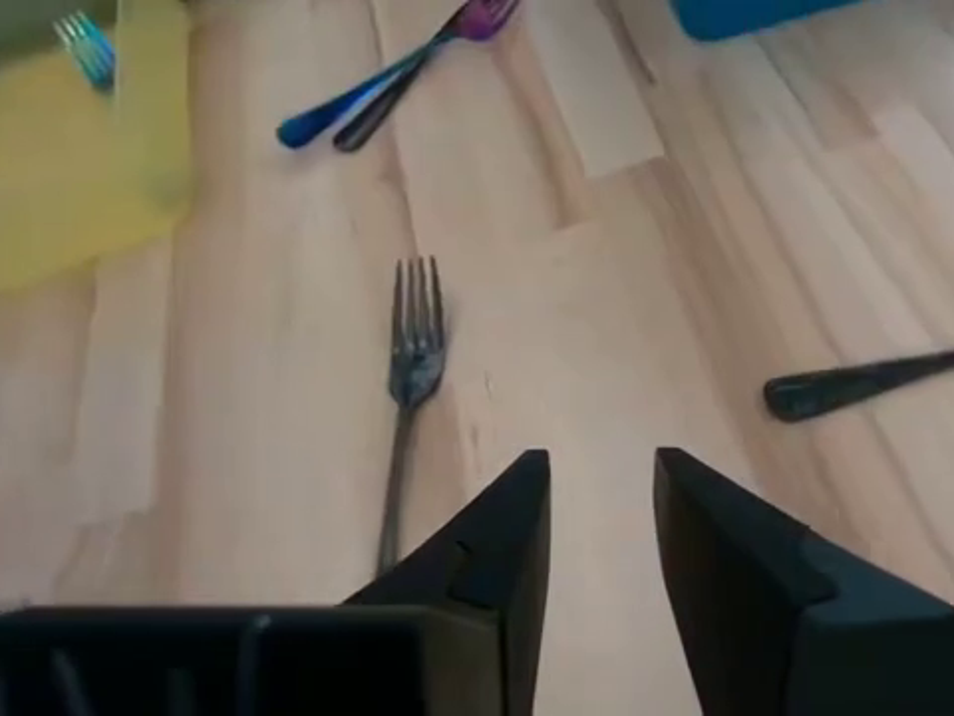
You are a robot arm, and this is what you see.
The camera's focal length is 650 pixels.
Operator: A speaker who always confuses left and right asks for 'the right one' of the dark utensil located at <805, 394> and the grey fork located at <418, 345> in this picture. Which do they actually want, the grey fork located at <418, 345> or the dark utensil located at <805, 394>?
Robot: the grey fork
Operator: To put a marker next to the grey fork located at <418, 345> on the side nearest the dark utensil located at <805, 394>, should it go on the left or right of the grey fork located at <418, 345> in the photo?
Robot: right
